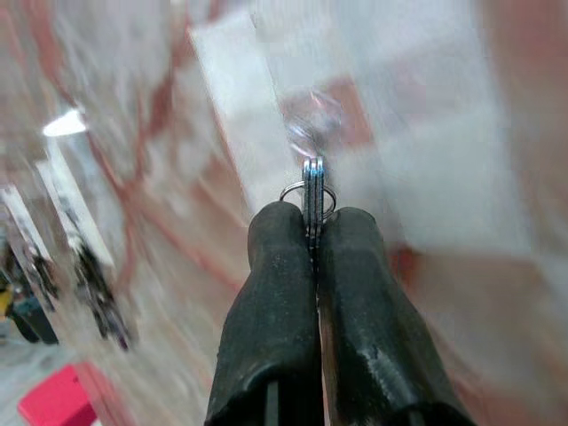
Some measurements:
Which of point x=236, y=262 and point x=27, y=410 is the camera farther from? point x=27, y=410
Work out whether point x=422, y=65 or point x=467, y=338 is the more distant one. point x=467, y=338
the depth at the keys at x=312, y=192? 100 millimetres
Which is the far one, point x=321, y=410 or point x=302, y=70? point x=302, y=70
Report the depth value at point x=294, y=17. 102 millimetres
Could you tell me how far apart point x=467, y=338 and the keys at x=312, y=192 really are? 64 millimetres
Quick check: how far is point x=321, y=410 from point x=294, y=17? 99 millimetres
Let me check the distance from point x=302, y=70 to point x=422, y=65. 36 millimetres
